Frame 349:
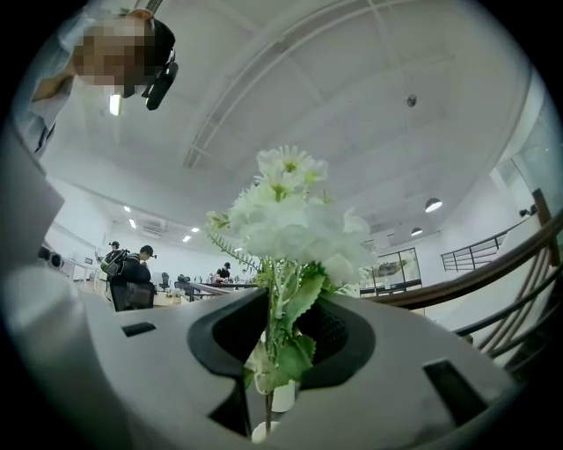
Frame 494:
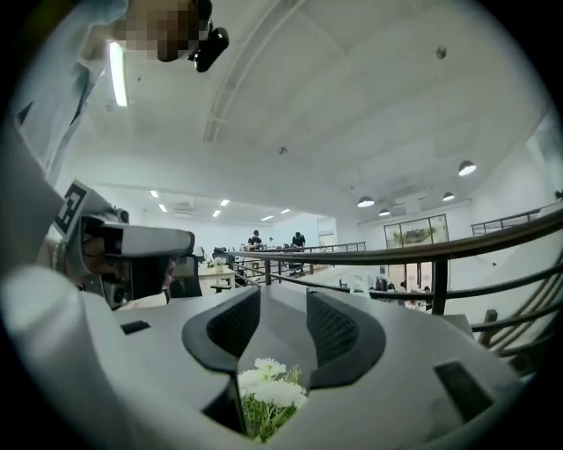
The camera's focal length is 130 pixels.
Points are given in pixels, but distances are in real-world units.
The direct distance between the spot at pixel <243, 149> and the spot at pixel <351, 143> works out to 2.93 m.
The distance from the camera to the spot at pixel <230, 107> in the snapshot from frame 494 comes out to 2.00 m.
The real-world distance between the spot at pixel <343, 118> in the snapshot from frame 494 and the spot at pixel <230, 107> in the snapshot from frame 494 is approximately 2.41 m.
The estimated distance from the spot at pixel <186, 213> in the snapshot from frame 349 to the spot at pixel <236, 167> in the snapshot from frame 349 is 1.61 m.
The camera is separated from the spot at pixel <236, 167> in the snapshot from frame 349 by 3.08 m.
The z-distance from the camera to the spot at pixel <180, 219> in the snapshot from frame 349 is 2.44 m.
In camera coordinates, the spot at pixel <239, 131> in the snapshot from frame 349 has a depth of 2.23 m.
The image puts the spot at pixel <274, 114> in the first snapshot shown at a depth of 2.00 m.
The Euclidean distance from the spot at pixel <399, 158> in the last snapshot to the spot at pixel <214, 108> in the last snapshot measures 5.21 m.
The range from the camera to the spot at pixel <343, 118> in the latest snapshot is 2.36 m.
